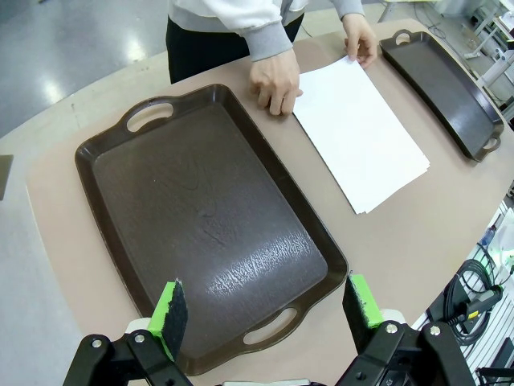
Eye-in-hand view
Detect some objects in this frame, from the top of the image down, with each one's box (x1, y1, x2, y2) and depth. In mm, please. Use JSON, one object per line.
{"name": "brown plastic tray", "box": [380, 30, 504, 162], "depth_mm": 622}
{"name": "brown plastic tray", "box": [75, 84, 348, 375], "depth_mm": 433}
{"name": "coiled black cable", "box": [443, 260, 494, 346], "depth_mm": 622}

